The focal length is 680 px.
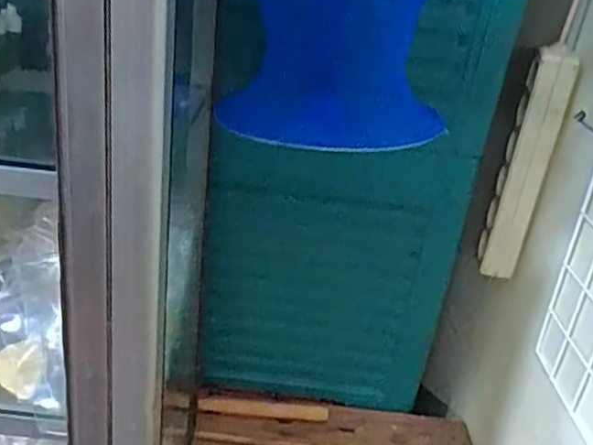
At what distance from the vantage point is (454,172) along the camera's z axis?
2.612 ft

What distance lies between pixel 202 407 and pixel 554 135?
549 millimetres

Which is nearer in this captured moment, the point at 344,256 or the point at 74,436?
the point at 74,436

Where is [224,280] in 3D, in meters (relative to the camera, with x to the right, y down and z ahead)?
(-0.093, 0.075, 0.874)

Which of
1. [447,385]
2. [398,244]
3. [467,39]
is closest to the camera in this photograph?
[467,39]

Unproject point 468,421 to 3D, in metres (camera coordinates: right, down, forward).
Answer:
(0.240, 0.279, 0.963)

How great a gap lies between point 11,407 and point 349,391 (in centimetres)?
52.0

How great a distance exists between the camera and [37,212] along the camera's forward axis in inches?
23.83

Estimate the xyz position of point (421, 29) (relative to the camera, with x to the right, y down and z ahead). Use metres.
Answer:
(0.117, -0.181, 0.643)

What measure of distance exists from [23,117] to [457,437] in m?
0.665

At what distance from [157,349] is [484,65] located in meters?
0.455

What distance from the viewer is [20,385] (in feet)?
1.741

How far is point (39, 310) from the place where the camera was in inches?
21.69

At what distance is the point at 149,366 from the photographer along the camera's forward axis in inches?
18.67

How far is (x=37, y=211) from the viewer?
0.605 metres

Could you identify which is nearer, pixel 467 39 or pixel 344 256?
pixel 467 39

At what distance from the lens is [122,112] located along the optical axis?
0.360 meters

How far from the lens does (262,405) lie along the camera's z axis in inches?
36.25

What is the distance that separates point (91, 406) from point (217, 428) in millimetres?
416

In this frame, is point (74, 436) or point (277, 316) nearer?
point (74, 436)

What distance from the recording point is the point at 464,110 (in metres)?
0.749

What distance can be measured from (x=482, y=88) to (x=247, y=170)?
10.48 inches

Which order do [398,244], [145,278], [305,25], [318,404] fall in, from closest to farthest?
[145,278] < [305,25] < [398,244] < [318,404]
